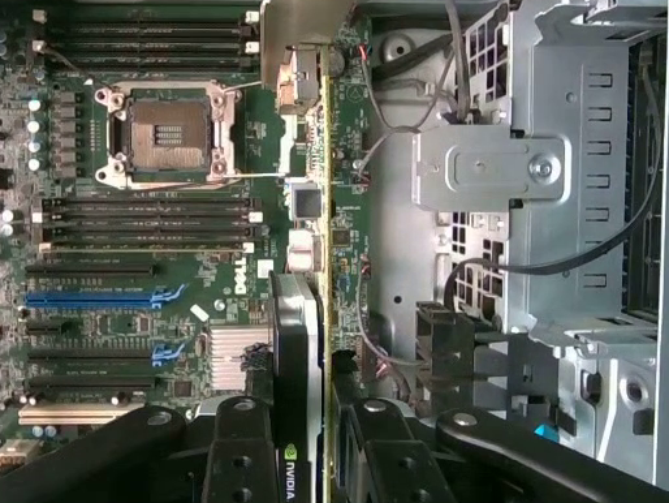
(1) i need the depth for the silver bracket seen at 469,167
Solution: ~28.8 cm
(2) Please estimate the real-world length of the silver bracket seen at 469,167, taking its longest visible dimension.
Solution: ~8.7 cm
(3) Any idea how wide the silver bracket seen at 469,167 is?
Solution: ~4.9 cm
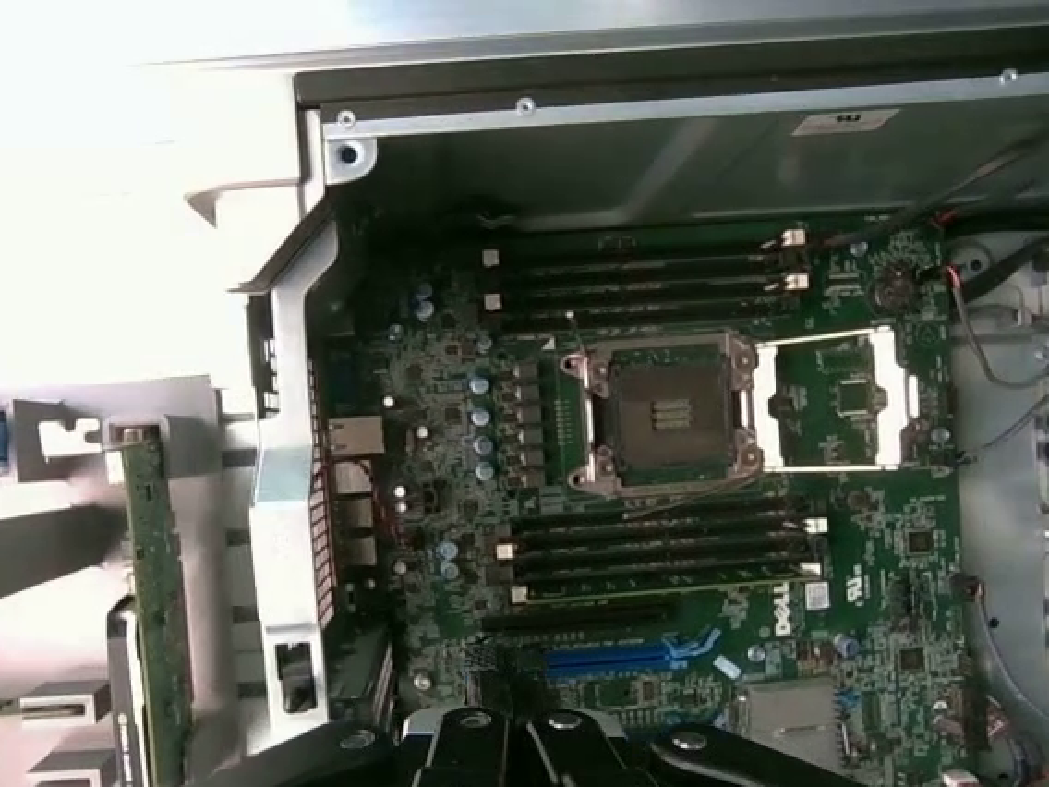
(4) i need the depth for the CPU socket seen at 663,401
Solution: ~35.2 cm
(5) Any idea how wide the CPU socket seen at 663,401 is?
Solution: ~8.1 cm
